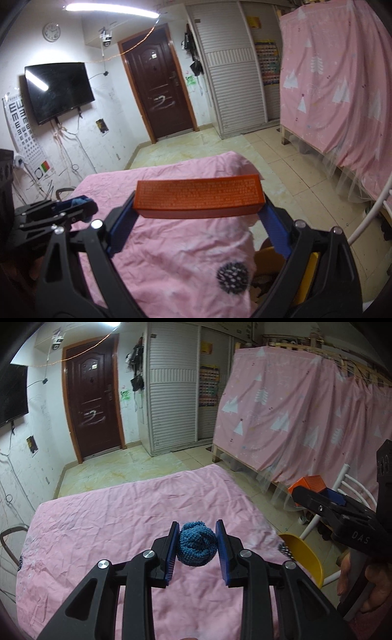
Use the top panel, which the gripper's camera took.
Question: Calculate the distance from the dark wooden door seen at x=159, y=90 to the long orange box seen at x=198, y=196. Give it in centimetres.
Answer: approximately 259.7 centimeters

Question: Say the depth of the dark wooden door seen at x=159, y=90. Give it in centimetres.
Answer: approximately 235.0 centimeters

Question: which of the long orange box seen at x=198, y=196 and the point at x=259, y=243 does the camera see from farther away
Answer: the point at x=259, y=243

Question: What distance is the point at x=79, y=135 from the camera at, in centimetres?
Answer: approximately 118.5 centimeters

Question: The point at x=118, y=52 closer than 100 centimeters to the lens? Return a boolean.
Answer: false

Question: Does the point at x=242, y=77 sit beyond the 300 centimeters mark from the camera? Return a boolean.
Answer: false

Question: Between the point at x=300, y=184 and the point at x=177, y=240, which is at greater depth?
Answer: the point at x=300, y=184

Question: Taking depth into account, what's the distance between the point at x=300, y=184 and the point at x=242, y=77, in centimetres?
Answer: approximately 148.3 centimeters

